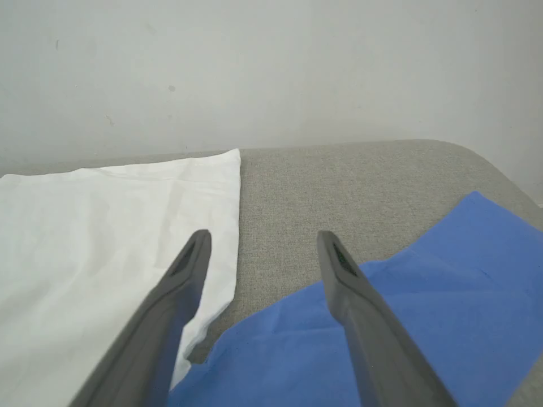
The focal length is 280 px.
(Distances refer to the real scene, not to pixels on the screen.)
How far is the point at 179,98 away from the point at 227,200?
275 mm

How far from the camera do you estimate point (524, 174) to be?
612mm

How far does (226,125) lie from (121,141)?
0.664 feet

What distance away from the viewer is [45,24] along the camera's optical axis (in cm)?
37.3

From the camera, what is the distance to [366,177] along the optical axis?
320 millimetres

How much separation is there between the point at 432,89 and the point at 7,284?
0.615m

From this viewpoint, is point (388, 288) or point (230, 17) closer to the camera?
point (388, 288)

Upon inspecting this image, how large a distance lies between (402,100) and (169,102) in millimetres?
402

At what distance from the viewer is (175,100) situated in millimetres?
466

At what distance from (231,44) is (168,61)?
10.1 cm

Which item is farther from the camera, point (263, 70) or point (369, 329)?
point (263, 70)

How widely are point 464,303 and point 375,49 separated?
38.7cm

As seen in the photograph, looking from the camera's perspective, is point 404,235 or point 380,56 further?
point 380,56

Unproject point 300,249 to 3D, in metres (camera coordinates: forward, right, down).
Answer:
(0.238, 0.024, 0.039)

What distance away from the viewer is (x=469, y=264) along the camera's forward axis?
8.81 inches

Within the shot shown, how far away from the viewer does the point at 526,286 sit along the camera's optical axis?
0.689 feet

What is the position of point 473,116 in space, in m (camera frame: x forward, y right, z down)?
(0.513, 0.373, -0.162)

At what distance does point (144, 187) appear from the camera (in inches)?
12.09

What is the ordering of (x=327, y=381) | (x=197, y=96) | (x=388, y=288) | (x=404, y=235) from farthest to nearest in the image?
(x=197, y=96) > (x=404, y=235) > (x=388, y=288) > (x=327, y=381)

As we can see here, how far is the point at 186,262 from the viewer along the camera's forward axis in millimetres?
92

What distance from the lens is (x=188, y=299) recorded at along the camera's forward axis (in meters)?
0.085

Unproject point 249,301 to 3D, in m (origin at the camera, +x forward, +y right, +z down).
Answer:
(0.202, -0.016, 0.071)

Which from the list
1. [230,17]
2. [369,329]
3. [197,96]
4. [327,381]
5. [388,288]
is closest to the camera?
[369,329]
